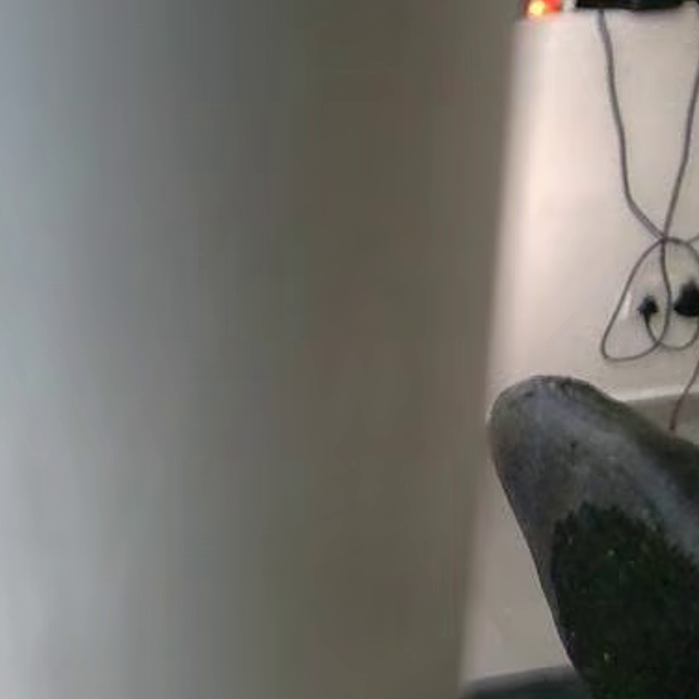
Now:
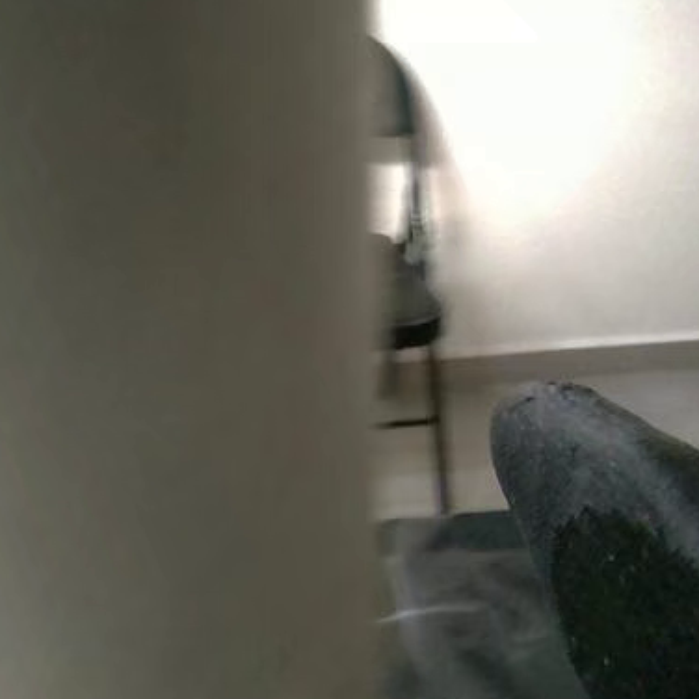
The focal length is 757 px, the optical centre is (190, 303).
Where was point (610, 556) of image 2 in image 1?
on the gripper
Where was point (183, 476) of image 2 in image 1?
out of view
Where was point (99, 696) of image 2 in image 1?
out of view
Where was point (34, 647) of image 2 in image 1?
out of view
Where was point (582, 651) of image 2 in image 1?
on the gripper
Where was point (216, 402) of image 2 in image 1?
out of view
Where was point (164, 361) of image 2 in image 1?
out of view
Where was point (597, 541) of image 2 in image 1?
on the gripper
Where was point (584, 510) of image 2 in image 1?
on the gripper
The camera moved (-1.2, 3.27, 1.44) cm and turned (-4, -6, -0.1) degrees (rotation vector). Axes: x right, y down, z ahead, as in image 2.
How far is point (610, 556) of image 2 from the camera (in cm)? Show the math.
Match in image 1: it moves with the camera, so can't triangulate
Depth ≈ 6.3 cm
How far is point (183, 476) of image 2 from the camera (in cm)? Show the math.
Match in image 1: out of view, so can't triangulate
Depth ≈ 5.3 cm
